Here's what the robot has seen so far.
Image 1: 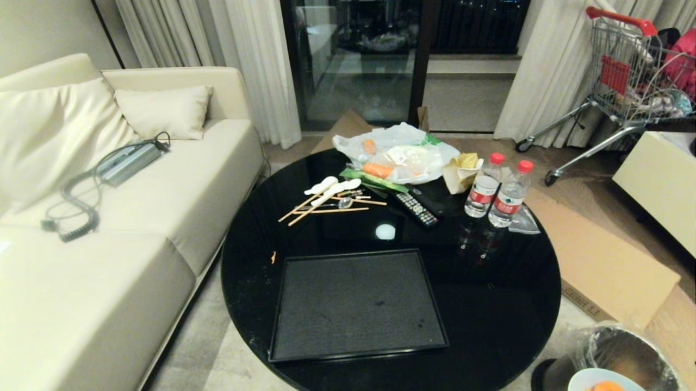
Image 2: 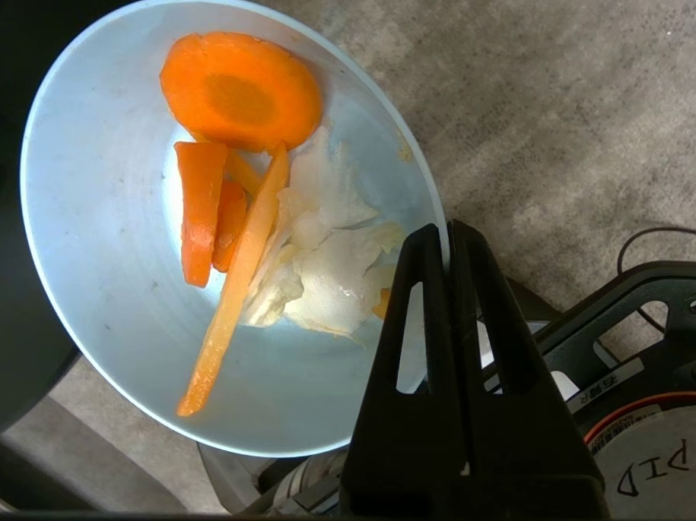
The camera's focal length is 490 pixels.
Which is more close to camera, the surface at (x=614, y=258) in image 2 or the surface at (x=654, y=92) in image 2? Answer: surface at (x=654, y=92) in image 2
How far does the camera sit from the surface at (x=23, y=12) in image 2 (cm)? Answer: 26.9
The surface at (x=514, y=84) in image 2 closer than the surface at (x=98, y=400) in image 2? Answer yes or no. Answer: yes
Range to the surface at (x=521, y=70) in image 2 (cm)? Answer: 61.7
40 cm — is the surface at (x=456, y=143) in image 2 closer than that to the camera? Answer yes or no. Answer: no
